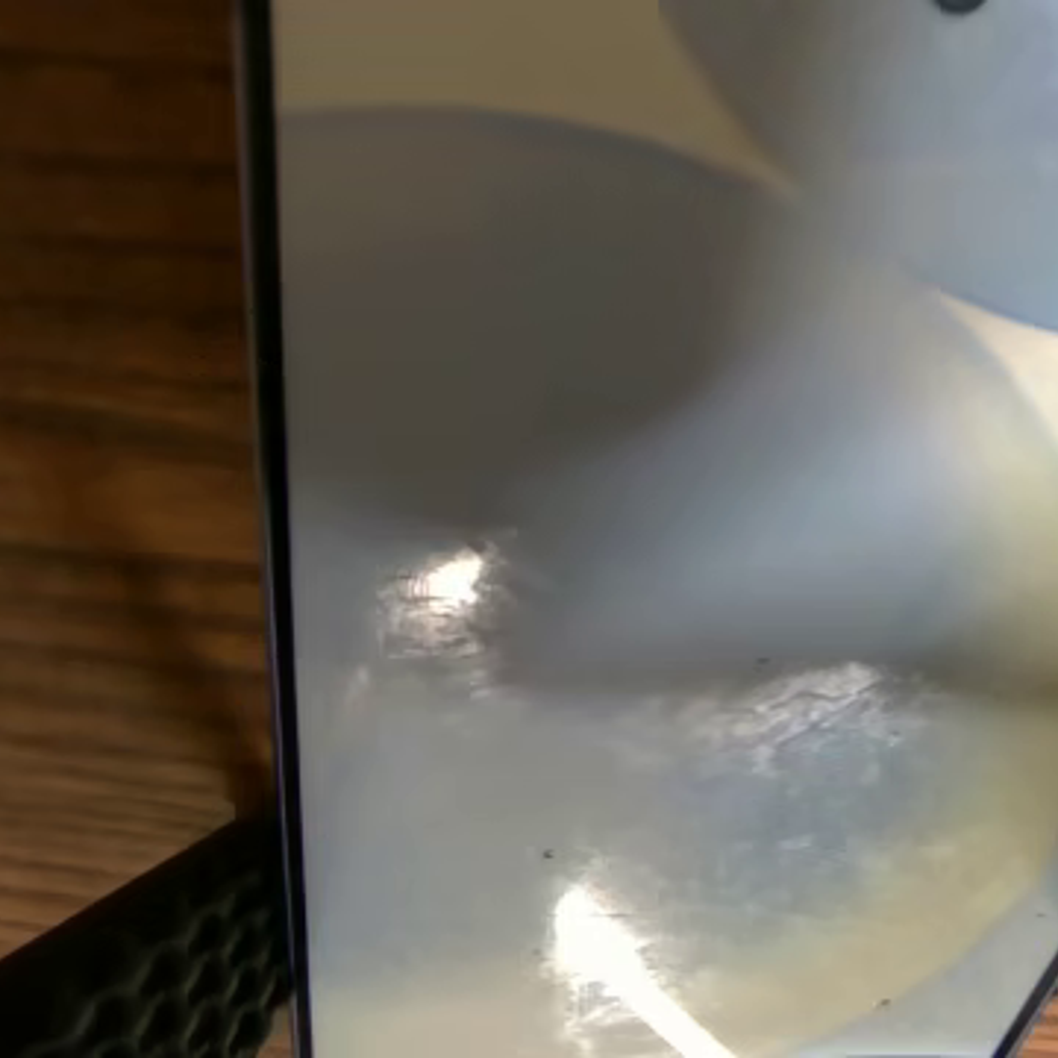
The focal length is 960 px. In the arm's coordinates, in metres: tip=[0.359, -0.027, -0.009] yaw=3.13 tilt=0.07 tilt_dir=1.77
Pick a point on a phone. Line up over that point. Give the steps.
Phone: pixel (856, 339)
Going straight down, the gripper lands at: (651, 868)
Error right in the picture ≈ 0.012 m
Error up in the picture ≈ 0.057 m
Picture right, in the arm's axes = (cos(yaw), sin(yaw)) = (cos(3.13), sin(3.13)) = (-1.000, 0.012)
Picture up, in the arm's axes = (-sin(yaw), cos(yaw)) = (-0.012, -1.000)
Move = error right × picture right + error up × picture up = 0.012 × (-1.000, 0.012) + 0.057 × (-0.012, -1.000) = (-0.013, -0.057) m
New position = tip + move = (0.359, -0.027) + (-0.013, -0.057) = (0.346, -0.084) m
Distance to move = √((-0.013)² + (-0.057)²) = 0.058 m
Lined up to begin with (within 0.02 m)? 0.058 ≥ 0.02, so no
